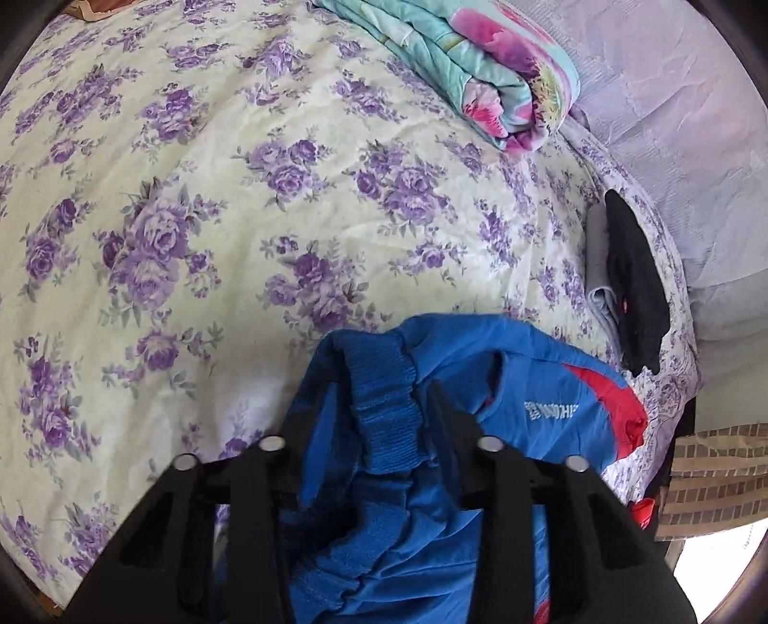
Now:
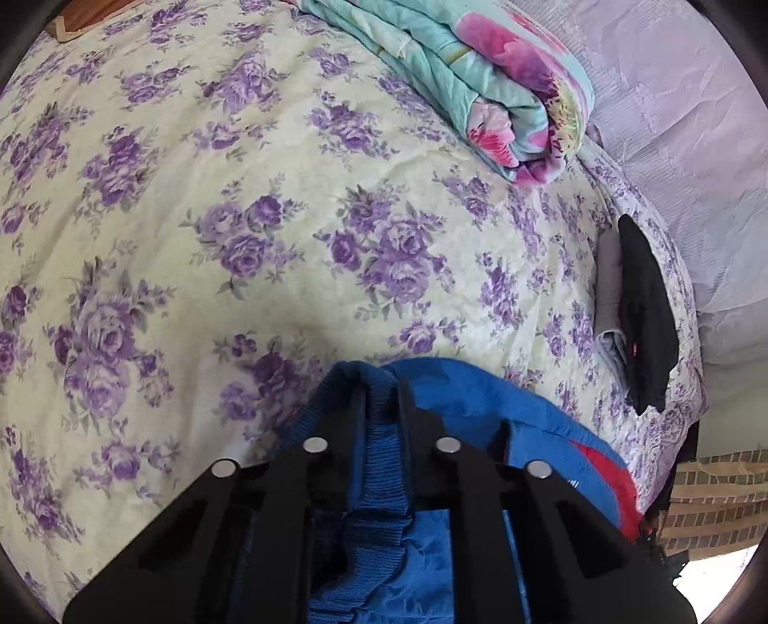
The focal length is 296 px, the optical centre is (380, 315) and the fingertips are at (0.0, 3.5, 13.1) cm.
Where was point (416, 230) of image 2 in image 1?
[424, 175]
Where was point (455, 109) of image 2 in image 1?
[452, 87]
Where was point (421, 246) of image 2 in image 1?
[428, 187]
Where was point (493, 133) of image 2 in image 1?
[484, 107]
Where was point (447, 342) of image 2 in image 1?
[453, 262]
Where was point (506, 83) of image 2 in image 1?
[495, 66]
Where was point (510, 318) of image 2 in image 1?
[505, 257]
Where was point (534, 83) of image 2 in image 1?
[519, 66]
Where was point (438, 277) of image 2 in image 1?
[443, 211]
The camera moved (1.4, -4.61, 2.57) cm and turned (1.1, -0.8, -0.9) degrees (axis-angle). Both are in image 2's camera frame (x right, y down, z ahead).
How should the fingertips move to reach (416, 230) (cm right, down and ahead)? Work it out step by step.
Same point in image 1: (424, 175)
Lens distortion: too large to triangulate
Estimated depth ≈ 17.1 cm
Right of the camera ≈ 2.2 cm
Down from the camera ≈ -5.1 cm
Offset = (right, down, depth) − fingertips = (2.2, -5.1, 17.1) − (0.0, 3.5, 13.1) = (2.2, -8.6, 4.0) cm
Between the fingers? no
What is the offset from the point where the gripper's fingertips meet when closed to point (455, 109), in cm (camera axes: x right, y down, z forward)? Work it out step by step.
Same point in image 1: (452, 87)
Lens distortion: too large to triangulate
Estimated depth ≈ 20.3 cm
Right of the camera ≈ 6.5 cm
Down from the camera ≈ -17.8 cm
Offset = (right, down, depth) − fingertips = (6.5, -17.8, 20.3) − (0.0, 3.5, 13.1) = (6.5, -21.3, 7.2) cm
Between the fingers? no
